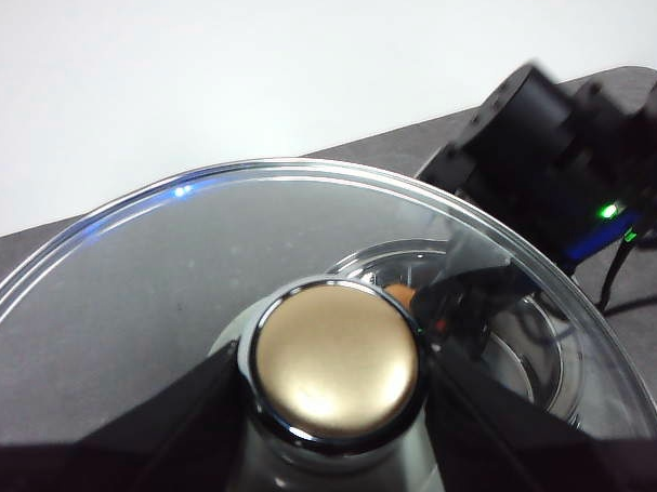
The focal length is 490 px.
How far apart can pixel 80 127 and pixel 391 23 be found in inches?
20.20

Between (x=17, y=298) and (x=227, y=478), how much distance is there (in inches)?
4.46

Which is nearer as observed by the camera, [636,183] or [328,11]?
[636,183]

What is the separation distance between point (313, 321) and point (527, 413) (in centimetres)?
4.6

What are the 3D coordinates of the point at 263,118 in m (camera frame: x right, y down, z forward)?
(-0.110, -0.217, 0.839)

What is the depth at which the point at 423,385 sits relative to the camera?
0.353 feet

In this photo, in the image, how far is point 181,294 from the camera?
0.677 feet

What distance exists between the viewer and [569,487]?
0.06 meters

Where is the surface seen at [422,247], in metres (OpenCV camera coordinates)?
(0.041, 0.000, 0.211)

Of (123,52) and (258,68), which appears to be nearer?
(123,52)

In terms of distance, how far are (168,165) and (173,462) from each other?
804 mm

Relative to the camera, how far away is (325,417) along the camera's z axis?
96 millimetres

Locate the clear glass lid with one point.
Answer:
[153,283]

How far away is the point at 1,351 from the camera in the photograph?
0.556 feet

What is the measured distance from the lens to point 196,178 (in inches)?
7.83

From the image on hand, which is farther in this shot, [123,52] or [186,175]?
[123,52]

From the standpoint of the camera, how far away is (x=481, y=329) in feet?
0.69

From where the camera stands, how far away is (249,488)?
11.6 centimetres
